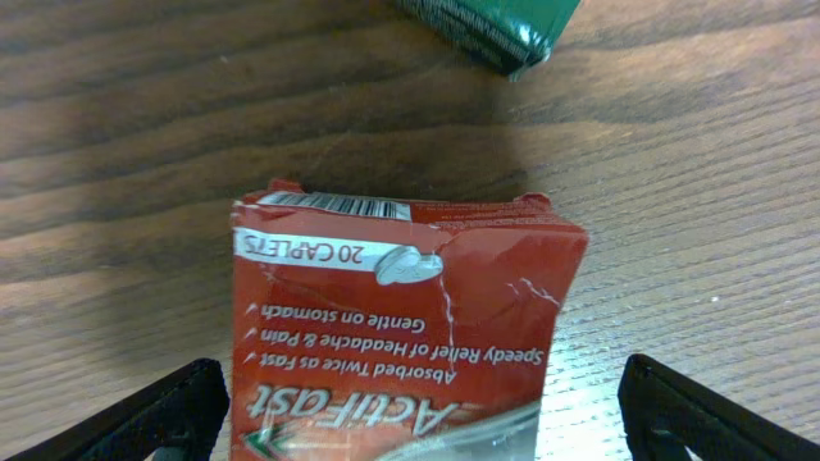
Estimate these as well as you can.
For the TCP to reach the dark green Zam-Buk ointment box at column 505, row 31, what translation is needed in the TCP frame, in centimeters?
Right 2.0 centimetres, up 7.2 centimetres, forward 2.5 centimetres
